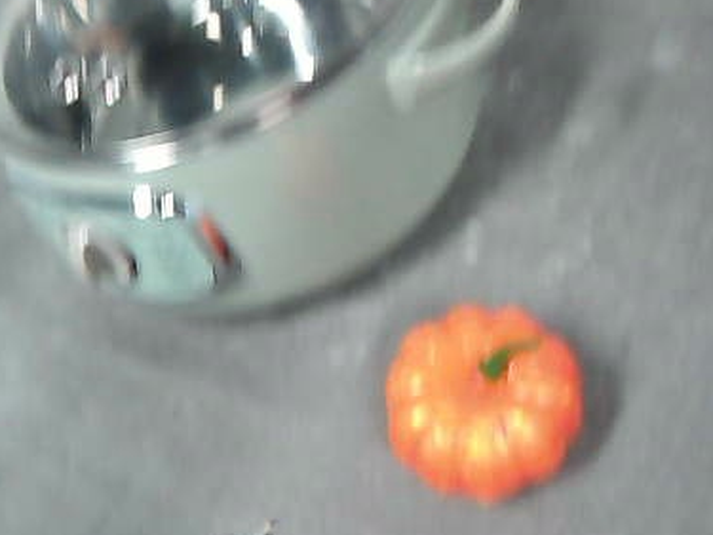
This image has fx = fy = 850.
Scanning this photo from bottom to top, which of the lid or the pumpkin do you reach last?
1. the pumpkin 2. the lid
2

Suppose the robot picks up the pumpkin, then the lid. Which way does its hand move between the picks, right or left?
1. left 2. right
1

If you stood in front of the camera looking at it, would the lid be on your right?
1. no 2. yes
2

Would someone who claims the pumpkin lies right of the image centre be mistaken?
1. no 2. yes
1

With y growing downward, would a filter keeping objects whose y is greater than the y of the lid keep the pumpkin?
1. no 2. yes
2

